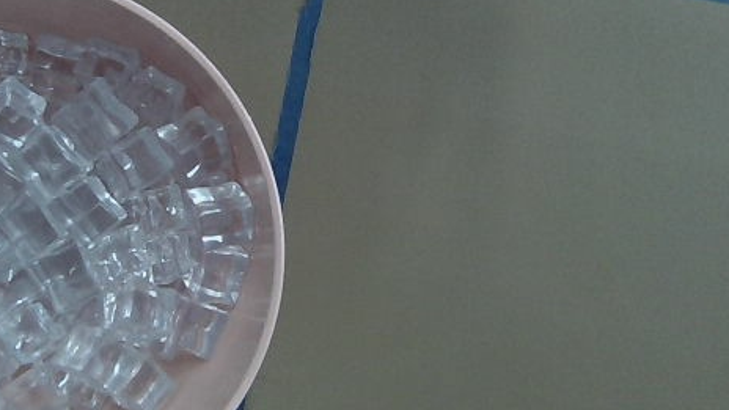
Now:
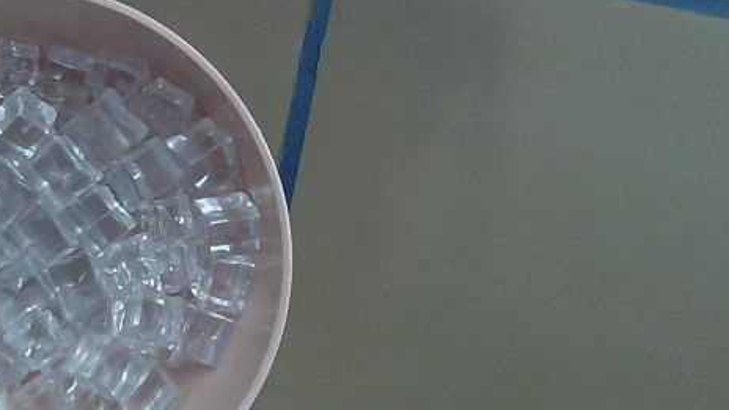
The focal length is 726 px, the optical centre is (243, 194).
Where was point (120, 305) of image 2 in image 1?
[112, 297]
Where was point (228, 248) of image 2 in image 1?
[220, 239]
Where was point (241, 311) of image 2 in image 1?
[234, 302]
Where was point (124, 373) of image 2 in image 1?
[117, 365]
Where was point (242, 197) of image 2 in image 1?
[235, 186]
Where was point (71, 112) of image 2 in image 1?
[60, 101]
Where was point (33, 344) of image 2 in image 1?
[24, 337]
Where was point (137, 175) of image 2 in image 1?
[127, 165]
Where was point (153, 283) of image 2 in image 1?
[144, 274]
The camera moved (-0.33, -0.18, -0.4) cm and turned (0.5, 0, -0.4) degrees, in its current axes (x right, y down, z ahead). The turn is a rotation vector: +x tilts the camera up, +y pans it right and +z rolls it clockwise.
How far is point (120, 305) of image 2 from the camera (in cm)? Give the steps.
In image 1: (112, 297)
Lens distortion: small
Without the rotation = (112, 297) rotated by (-0.5, 0, 0.4) degrees = (111, 303)
Disparity in x = 111 − 120 = -9 px, too small to triangulate
Depth by eye ≈ 30.8 cm
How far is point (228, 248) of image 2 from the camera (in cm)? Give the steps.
In image 1: (220, 239)
Lens distortion: small
Without the rotation = (220, 239) rotated by (-0.5, 0, 0.4) degrees = (220, 245)
Disparity in x = 220 − 228 = -8 px, too small to triangulate
Depth by eye ≈ 30.8 cm
